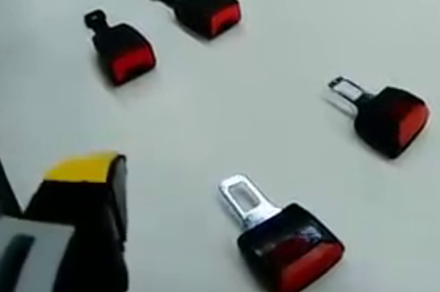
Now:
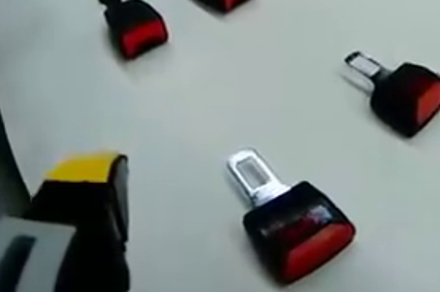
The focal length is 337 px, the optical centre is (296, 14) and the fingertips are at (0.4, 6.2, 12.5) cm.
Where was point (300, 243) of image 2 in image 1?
[293, 261]
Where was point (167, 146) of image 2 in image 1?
[159, 170]
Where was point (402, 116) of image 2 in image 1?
[385, 139]
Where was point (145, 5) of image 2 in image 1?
[132, 31]
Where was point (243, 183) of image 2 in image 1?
[236, 206]
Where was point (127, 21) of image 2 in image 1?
[116, 47]
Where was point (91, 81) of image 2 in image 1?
[80, 106]
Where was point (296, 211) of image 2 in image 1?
[287, 232]
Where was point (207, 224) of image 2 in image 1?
[201, 245]
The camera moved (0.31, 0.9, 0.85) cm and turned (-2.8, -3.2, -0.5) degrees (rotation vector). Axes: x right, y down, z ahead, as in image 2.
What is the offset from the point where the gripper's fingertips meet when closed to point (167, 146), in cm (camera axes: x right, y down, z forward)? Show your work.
Same point in image 1: (159, 170)
Lens distortion: too large to triangulate
Depth ≈ 21.3 cm
Right of the camera ≈ -9.1 cm
Down from the camera ≈ 9.4 cm
Offset = (right, down, depth) − fingertips = (-9.1, 9.4, 21.3) − (0.4, 6.2, 12.5) = (-9.5, 3.2, 8.8) cm
Is that point where the fingertips would close? no
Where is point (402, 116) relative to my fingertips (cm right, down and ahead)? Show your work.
Same point in image 1: (385, 139)
Lens distortion: too large to triangulate
Depth ≈ 22.2 cm
Right of the camera ≈ 7.5 cm
Down from the camera ≈ 7.2 cm
Offset = (right, down, depth) − fingertips = (7.5, 7.2, 22.2) − (0.4, 6.2, 12.5) = (7.1, 1.0, 9.7) cm
Is that point where the fingertips would close? no
